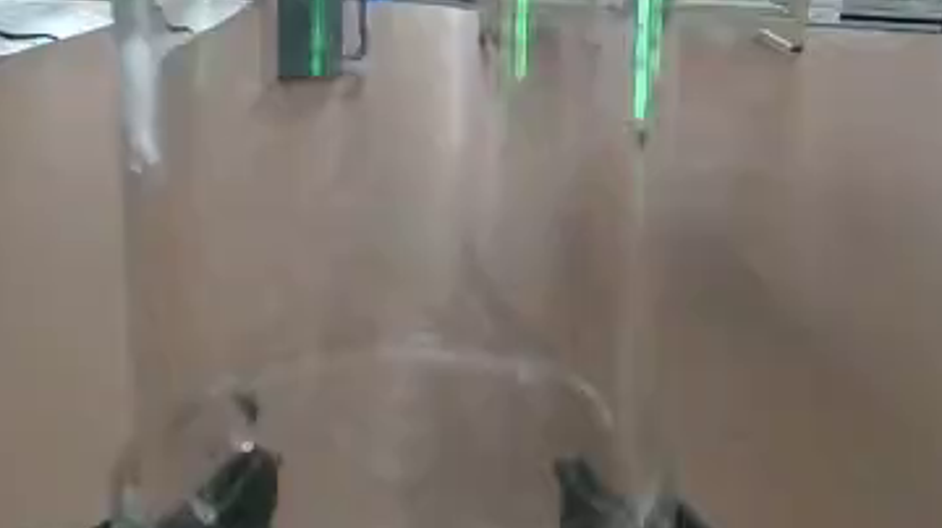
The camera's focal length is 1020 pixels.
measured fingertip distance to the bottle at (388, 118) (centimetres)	8.7
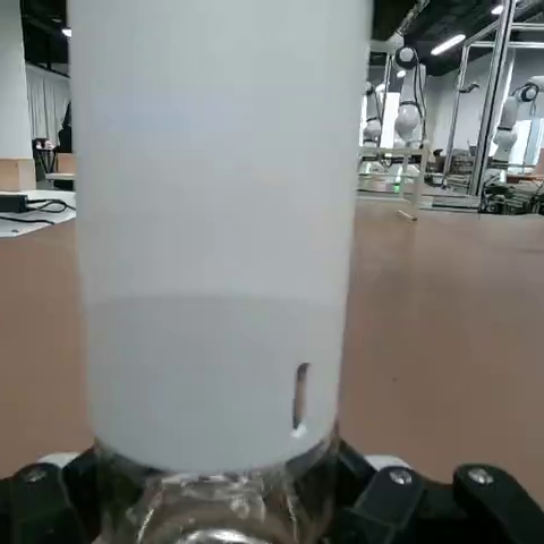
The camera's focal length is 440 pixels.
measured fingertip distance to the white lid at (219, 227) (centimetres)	10.0
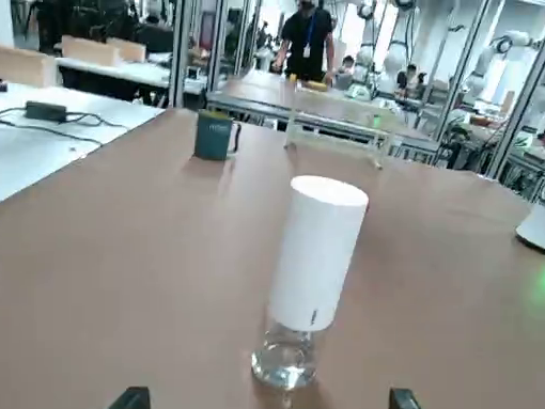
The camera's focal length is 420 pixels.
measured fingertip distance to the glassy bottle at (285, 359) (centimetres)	20.4
